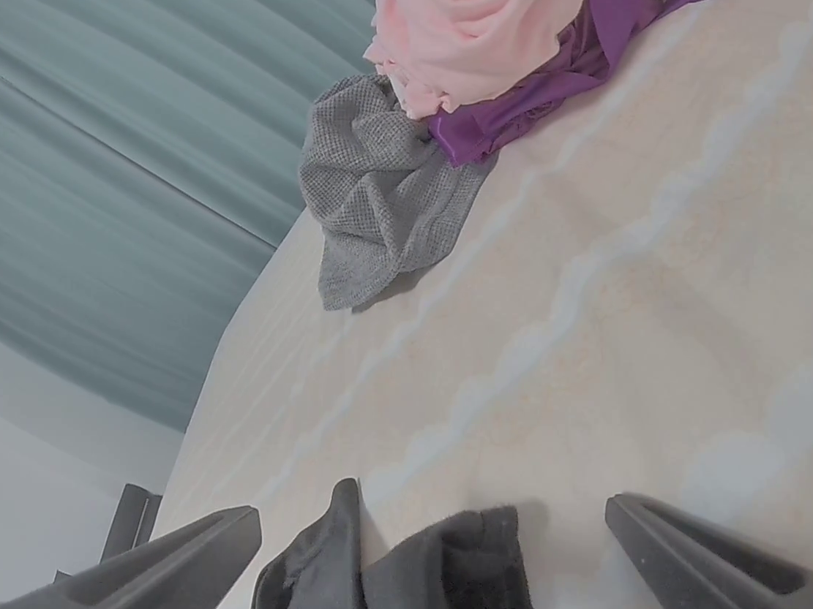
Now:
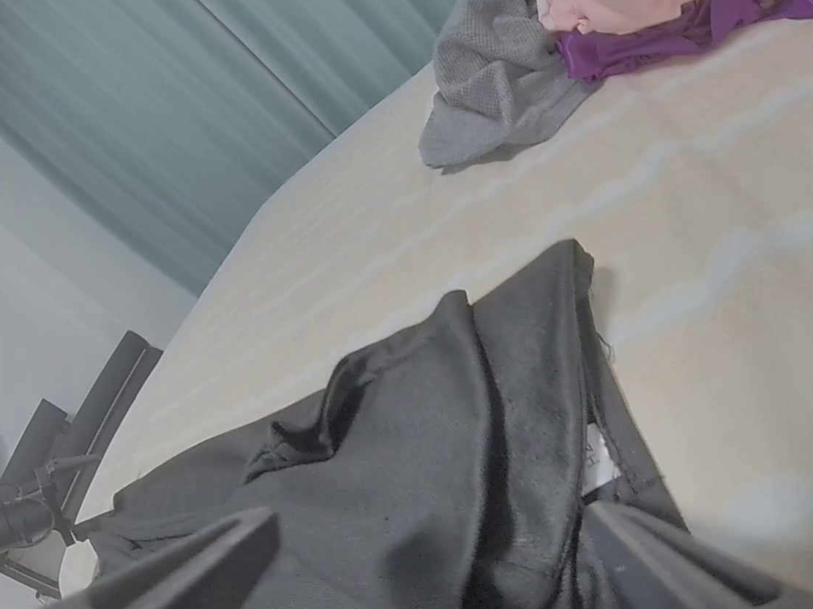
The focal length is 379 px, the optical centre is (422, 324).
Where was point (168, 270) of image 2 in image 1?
[153, 414]
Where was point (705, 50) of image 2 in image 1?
[604, 79]
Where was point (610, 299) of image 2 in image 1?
[548, 554]
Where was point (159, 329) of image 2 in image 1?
[158, 475]
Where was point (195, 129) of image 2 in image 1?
[140, 273]
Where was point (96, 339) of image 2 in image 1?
[98, 498]
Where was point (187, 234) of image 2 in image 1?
[161, 375]
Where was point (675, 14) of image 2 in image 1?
[553, 49]
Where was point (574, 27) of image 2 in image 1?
[438, 107]
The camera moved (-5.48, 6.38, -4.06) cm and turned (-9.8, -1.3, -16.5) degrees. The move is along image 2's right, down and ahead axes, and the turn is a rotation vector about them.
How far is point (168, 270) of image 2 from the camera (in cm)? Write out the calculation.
In image 1: (153, 414)
Lens distortion: too large to triangulate
Depth ≈ 223.7 cm
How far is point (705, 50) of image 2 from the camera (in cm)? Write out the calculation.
In image 1: (604, 79)
Lens distortion: too large to triangulate
Depth ≈ 18.6 cm
